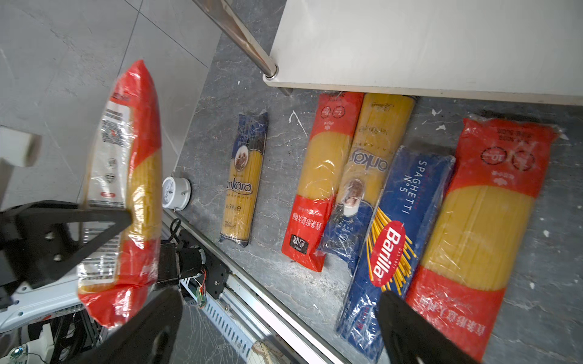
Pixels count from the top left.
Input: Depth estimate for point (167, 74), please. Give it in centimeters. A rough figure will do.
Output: 61
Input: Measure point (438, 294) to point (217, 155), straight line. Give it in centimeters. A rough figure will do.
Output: 50
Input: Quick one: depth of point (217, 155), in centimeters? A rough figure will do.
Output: 54
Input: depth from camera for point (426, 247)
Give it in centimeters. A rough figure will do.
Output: 26
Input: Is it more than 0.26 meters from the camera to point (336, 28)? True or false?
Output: true
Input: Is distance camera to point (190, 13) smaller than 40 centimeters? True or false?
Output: false
